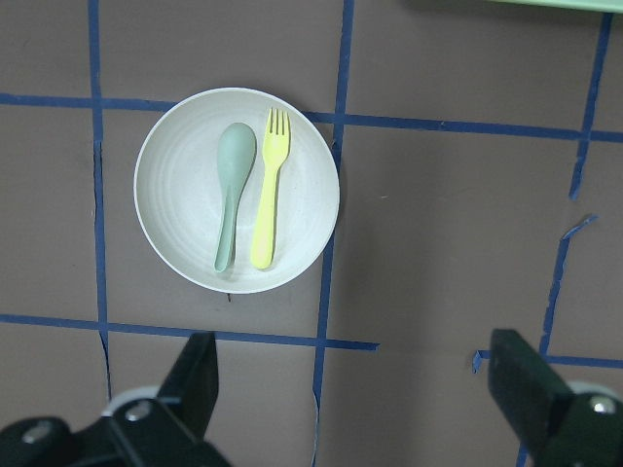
Find the true width of the plate. Give it in mm. No need to be exact.
Answer: 193 millimetres.
How far is it from the plate at pixel (176, 177) over to the spoon at pixel (237, 143)? Give it in mm. No need to be exact.
Answer: 71 millimetres.
What's the range from the camera to the spoon? Give it in mm. No need to be exact.
Answer: 436 millimetres.
